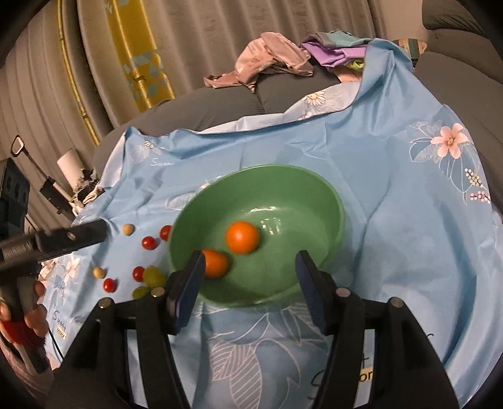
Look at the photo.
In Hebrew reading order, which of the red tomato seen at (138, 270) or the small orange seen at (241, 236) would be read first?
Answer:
the small orange
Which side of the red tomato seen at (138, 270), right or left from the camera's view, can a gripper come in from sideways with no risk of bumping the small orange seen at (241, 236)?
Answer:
left
